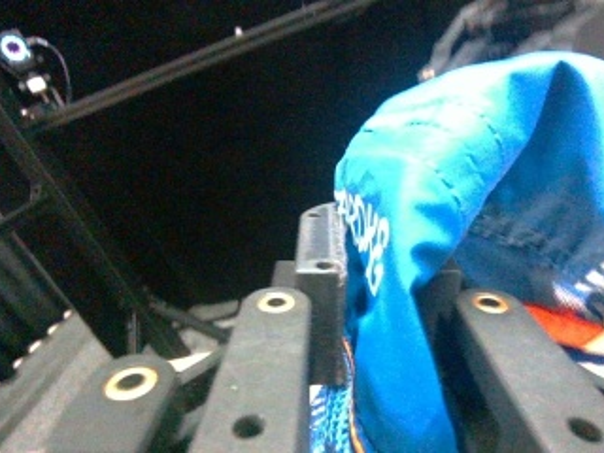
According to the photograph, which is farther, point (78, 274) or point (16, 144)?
point (78, 274)

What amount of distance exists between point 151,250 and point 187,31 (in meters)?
0.84

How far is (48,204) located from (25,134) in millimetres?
201

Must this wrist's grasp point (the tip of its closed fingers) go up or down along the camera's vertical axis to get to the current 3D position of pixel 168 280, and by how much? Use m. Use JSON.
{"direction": "down", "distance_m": 0.212}

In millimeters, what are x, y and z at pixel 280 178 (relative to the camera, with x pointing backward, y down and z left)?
(-1304, -152, 67)

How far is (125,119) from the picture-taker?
1292mm

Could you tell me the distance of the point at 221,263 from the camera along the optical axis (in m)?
1.58

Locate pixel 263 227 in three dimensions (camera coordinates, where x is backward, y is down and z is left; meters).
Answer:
(-1.434, 0.003, 0.133)

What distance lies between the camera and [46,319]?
224.2cm

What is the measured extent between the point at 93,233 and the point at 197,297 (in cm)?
58.9

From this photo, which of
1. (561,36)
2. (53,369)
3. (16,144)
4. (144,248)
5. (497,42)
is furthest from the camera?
(53,369)

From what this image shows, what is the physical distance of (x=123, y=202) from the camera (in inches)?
59.08

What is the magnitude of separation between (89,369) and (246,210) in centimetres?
111.4

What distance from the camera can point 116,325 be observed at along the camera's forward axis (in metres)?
1.47

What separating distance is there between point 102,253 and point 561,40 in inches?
51.79

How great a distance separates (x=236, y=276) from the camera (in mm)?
1606

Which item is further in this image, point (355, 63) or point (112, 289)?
point (112, 289)

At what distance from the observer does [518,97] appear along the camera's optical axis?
0.234ft

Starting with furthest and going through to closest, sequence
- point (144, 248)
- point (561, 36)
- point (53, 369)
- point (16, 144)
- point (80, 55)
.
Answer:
point (53, 369), point (144, 248), point (80, 55), point (16, 144), point (561, 36)

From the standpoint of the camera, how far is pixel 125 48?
3.899 ft

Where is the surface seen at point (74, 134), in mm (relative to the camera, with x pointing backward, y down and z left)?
(-1352, -296, 733)

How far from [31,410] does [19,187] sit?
3.480ft

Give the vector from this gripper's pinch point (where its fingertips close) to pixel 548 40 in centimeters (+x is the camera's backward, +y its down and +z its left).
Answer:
(-6.4, -9.1, -9.6)

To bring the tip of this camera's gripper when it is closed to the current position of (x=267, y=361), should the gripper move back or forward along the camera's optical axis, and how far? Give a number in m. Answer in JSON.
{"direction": "back", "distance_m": 0.051}

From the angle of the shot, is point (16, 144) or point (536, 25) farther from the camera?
point (16, 144)

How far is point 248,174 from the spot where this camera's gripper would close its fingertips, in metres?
1.24

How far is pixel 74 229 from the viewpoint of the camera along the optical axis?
1.21 metres
